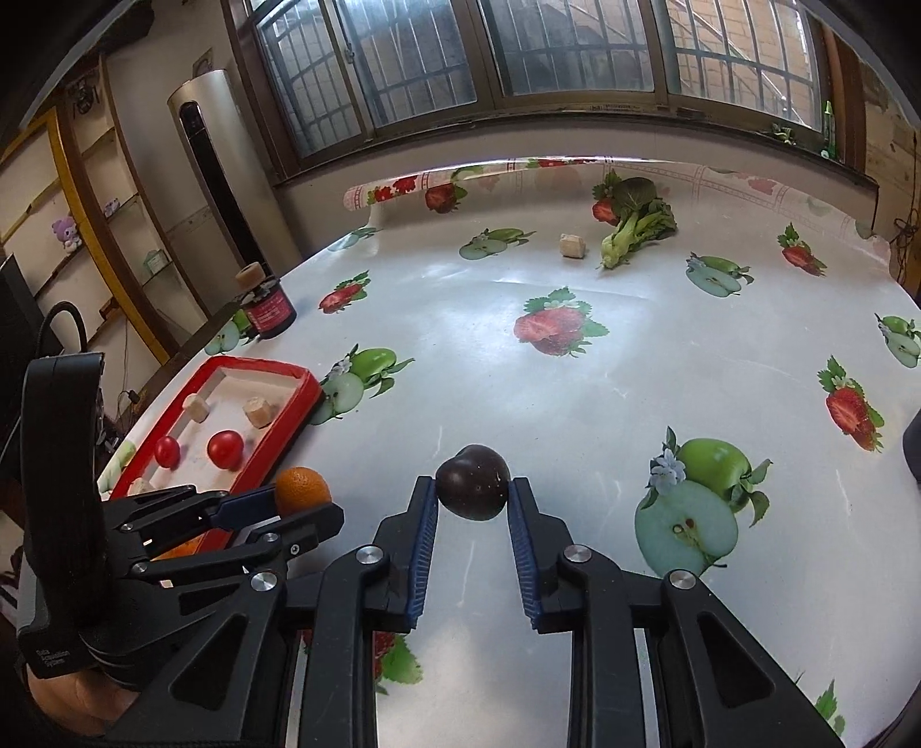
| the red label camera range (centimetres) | 36.5 |
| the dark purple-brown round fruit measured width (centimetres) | 2.6 |
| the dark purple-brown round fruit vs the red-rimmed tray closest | dark purple-brown round fruit |
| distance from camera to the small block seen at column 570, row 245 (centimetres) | 33.4 |
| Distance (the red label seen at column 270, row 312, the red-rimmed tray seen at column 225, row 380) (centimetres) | 9.7 |
